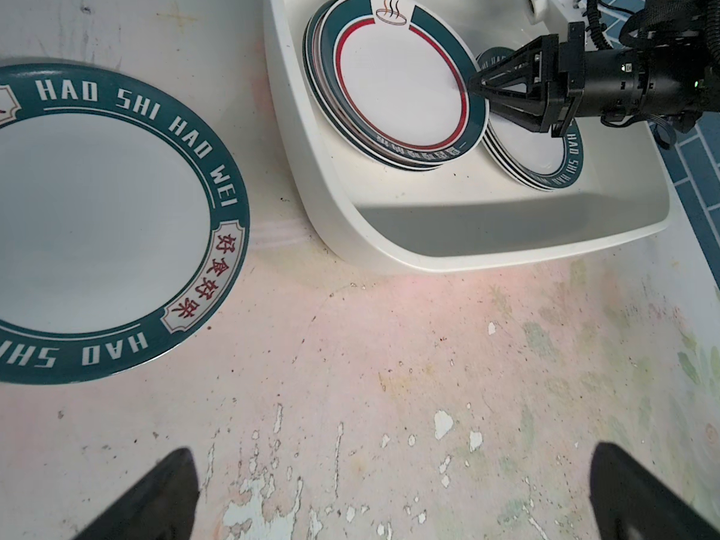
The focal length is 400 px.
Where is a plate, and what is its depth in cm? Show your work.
Position in the image: (42, 225)
Edge pixels: (43, 64), (43, 383)
Size in pixels = 383 - 64 = 319 px
True size ≈ 17.6 cm
Distance = focal length × true size / size in pixels = 400 × 17.6 / 319 = 22.1 cm
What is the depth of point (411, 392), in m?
0.320
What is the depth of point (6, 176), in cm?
23.1
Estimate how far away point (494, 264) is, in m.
0.281
